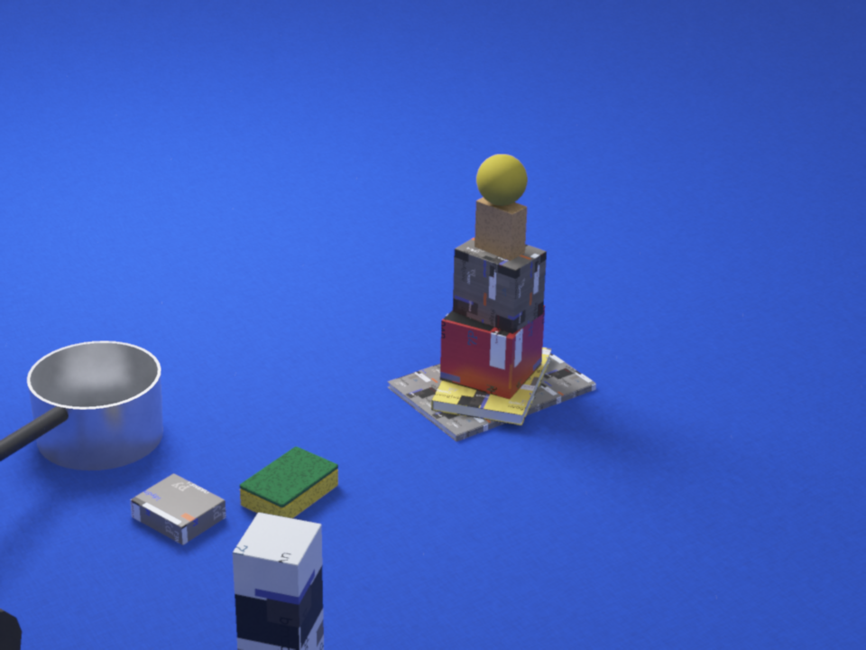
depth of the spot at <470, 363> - 7.3 feet
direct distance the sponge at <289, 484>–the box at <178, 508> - 0.5 feet
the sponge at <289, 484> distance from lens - 6.6 feet
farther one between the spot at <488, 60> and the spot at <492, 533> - the spot at <488, 60>
